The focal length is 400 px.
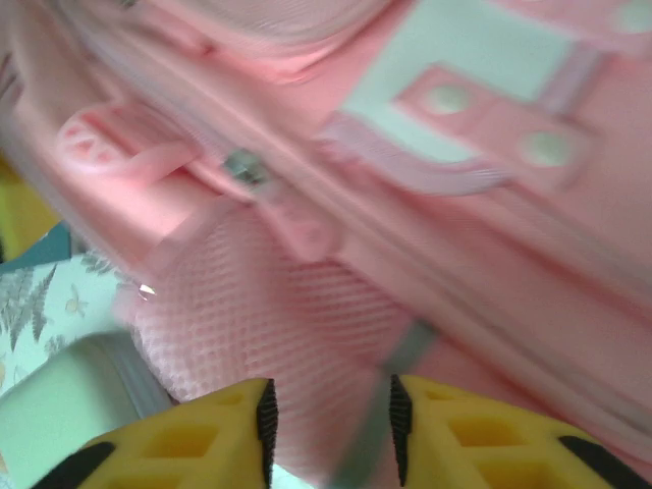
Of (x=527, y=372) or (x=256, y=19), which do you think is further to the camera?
(x=256, y=19)

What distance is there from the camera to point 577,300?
109 mm

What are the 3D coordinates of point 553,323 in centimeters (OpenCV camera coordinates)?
(6.2, 2.2, 11.0)

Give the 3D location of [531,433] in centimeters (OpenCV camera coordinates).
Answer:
(3.3, 3.1, 6.4)

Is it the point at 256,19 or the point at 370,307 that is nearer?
the point at 370,307

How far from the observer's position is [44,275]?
25.8 centimetres

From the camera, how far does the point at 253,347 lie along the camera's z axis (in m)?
0.109

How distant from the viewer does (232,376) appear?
0.356 ft

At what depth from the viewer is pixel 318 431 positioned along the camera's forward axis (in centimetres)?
10.0

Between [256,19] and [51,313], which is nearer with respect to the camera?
[256,19]

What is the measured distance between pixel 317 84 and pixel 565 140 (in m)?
0.082

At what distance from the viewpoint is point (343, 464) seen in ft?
0.321

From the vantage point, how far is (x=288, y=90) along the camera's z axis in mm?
145

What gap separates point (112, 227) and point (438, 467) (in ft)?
0.382

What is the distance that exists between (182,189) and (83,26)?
0.288ft

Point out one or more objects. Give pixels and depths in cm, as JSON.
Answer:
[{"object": "grey strip", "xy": [373, 426], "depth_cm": 10.3}]

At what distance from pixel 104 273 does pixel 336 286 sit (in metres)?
0.196

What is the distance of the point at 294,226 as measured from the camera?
0.394ft
